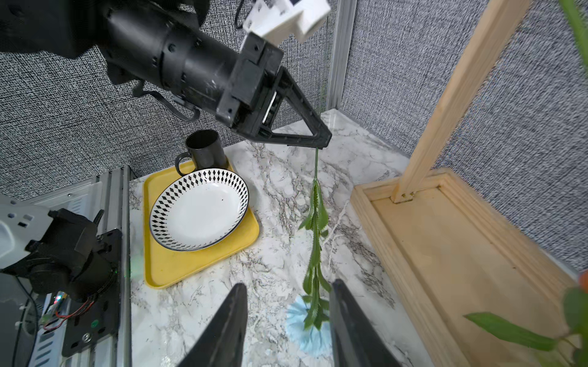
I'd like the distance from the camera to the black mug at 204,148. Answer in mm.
497
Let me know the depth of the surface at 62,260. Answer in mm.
284
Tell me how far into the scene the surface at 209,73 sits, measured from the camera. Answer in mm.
160
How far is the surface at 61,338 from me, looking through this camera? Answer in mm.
322
